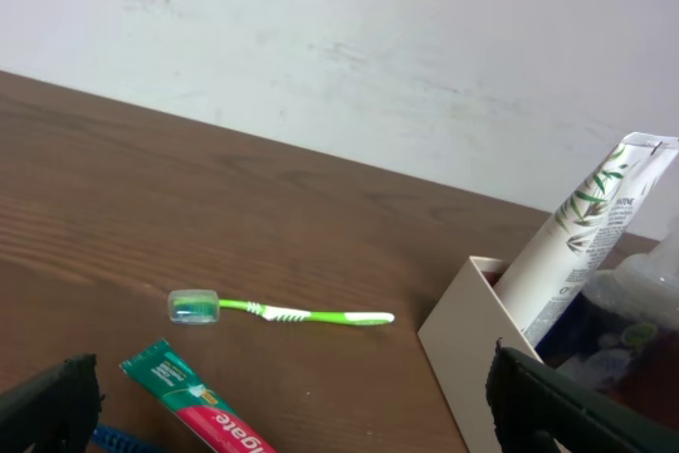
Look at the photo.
To bring the red-green toothpaste tube to the middle of the view, should the image content be dragged right or left? Answer: Right.
To blur out the red-green toothpaste tube for privacy, which half of the image should I blur, left or right? Answer: Left.
Measured horizontally, which side edge of the photo is a shorter distance from the box at (468,321): left or right? Answer: Right.
